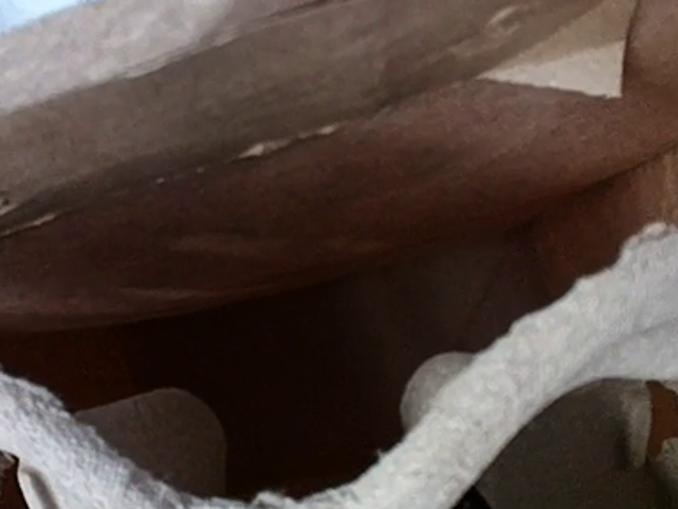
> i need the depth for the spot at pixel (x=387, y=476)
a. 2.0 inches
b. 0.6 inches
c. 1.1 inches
a
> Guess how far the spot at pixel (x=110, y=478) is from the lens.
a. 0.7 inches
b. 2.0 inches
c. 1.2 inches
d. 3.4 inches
b
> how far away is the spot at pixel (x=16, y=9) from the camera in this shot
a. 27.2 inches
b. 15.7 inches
b
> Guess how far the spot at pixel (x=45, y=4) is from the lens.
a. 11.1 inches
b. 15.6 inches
b
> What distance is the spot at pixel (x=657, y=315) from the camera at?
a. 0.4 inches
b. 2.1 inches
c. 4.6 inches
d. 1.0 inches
b
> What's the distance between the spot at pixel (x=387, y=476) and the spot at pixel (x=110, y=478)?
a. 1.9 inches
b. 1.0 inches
b
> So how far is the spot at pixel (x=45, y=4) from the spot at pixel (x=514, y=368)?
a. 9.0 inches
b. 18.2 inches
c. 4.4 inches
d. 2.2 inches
b
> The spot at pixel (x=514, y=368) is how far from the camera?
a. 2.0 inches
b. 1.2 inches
a
